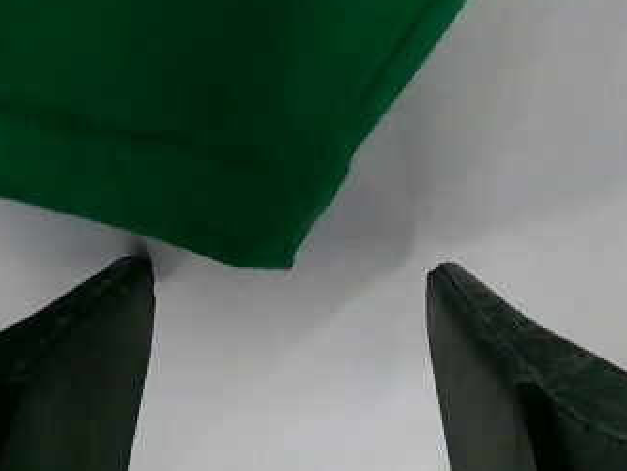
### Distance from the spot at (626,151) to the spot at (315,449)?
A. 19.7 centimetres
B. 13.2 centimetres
B

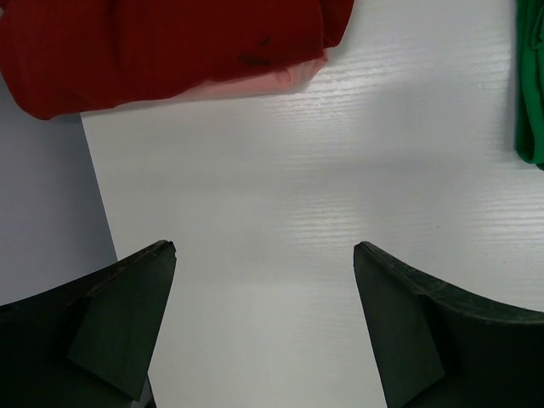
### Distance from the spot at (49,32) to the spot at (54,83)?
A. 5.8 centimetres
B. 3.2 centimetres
B

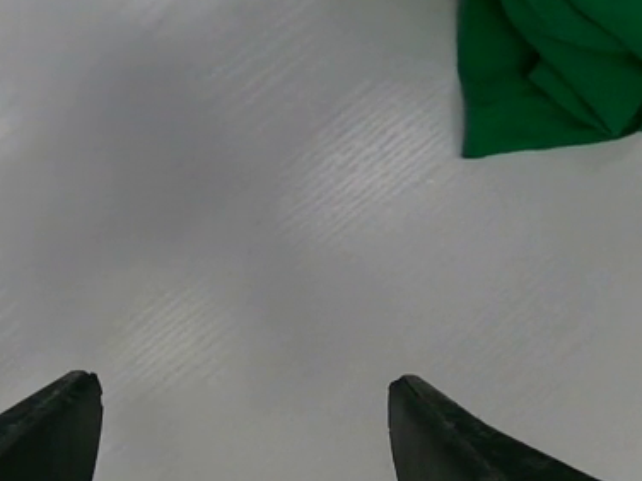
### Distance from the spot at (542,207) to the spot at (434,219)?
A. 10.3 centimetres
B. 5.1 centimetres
B

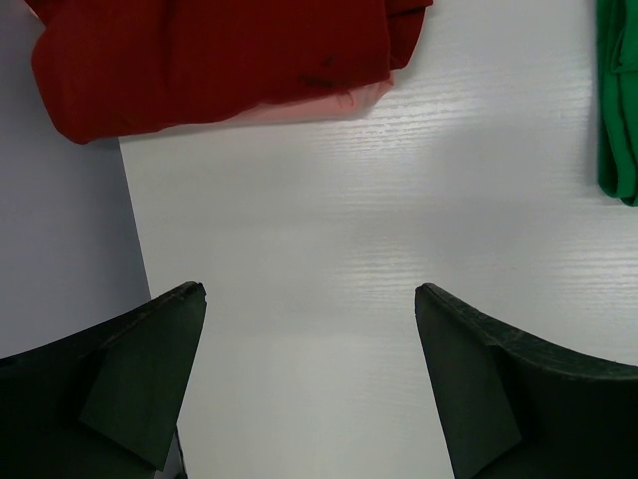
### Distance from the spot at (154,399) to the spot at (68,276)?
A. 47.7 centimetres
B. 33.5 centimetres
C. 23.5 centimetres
C

